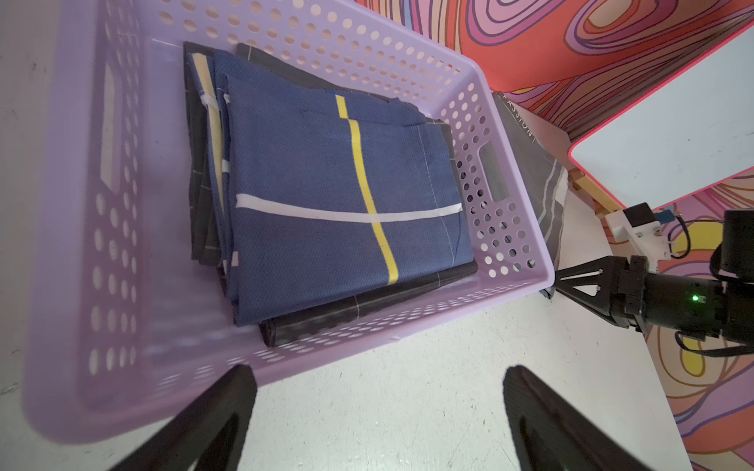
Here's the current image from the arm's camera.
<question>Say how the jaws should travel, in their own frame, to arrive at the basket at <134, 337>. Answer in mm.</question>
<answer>129 millimeters to the left, then 22 millimeters down, then 38 millimeters forward</answer>
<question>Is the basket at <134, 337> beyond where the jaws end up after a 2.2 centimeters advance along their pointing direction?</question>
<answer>yes</answer>
